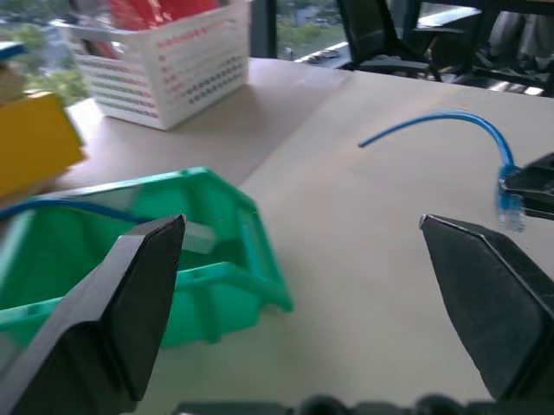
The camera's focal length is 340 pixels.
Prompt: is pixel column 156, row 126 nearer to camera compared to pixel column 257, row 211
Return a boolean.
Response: False

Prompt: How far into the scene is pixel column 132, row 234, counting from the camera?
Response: Maybe 8.0 cm.

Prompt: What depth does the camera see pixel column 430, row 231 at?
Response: It's roughly 10.2 cm from the lens.

